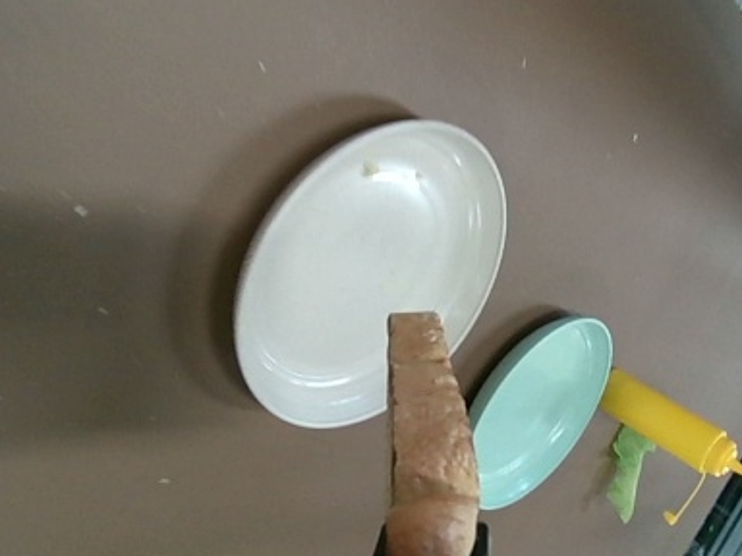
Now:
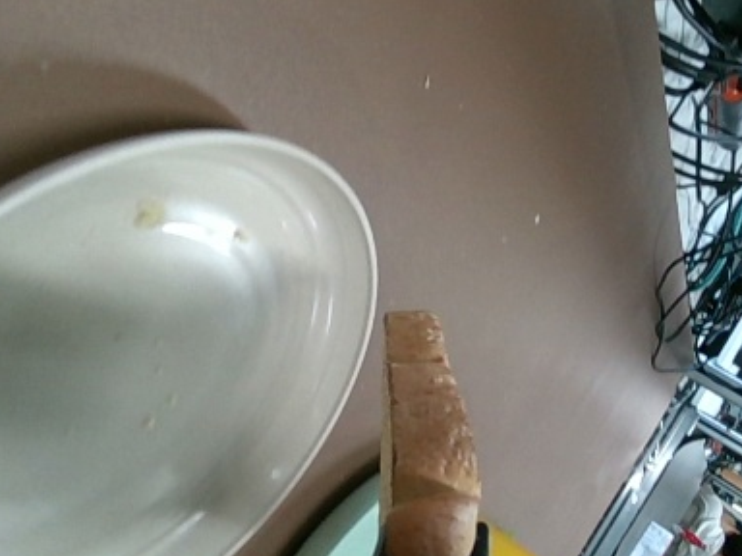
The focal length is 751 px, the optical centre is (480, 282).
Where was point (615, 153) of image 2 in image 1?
[702, 75]
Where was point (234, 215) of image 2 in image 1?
[415, 163]
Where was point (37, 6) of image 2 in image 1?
[313, 80]
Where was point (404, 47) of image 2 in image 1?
[504, 46]
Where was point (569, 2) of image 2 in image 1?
out of view
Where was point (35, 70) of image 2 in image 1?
[315, 109]
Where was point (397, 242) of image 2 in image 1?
[521, 169]
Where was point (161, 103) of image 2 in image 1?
[371, 112]
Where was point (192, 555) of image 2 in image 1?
hidden
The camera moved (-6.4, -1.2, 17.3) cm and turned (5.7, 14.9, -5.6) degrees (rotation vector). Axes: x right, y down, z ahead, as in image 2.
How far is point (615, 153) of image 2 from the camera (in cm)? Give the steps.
In image 1: (702, 75)
Lens distortion: small
With the camera's turn undone = (702, 75) rotated by (-5.7, -14.9, 5.6) degrees = (513, 173)
Shift in x = 513 - 615 = -102 px
Pixels from centre = 513 - 480 = 33 px
Depth = (focal length * move right - pixels from centre * move ahead) / shift = (751 * (-6.4) - 33 * 17.3) / (-102) = (-4806.4 - 570.9) / (-102) = -5377.3 / (-102) = 52.7 cm
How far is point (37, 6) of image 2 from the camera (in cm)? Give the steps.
In image 1: (313, 80)
Lens distortion: small
With the camera's turn undone = (313, 80) rotated by (-5.7, -14.9, 5.6) degrees = (117, 117)
Shift in y = 117 - 6 = 111 px
Pixels from centre = 117 - 282 = -165 px
Depth = (focal length * move down - pixels from centre * move ahead) / shift = (751 * (-1.2) - (-165) * 17.3) / 111 = (-901.2 - (-2854.5)) / 111 = 1953.3 / 111 = 17.6 cm
